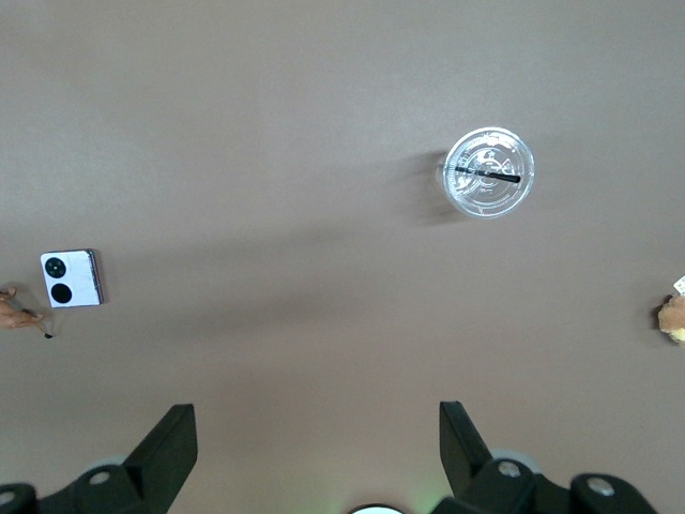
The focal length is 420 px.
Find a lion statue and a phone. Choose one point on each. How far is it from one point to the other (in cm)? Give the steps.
Lion statue: at (14, 314), depth: about 60.6 cm
Phone: at (72, 280), depth: about 61.3 cm
Difference across the image: about 9.5 cm
Depth difference = 61.3 - 60.6 = 0.7 cm
Straight-line distance = sqrt(difference across the image^2 + depth difference^2) = sqrt(9.5^2 + 0.7^2) = 9.5 cm
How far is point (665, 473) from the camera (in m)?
0.675
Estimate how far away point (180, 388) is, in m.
0.667
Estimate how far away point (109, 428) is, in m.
0.687
